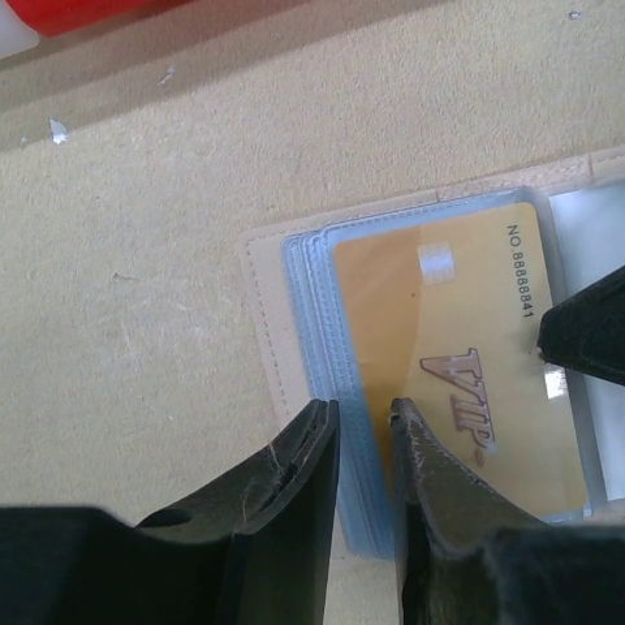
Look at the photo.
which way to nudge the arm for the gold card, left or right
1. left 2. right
2.
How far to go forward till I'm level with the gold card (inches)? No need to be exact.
1 inch.
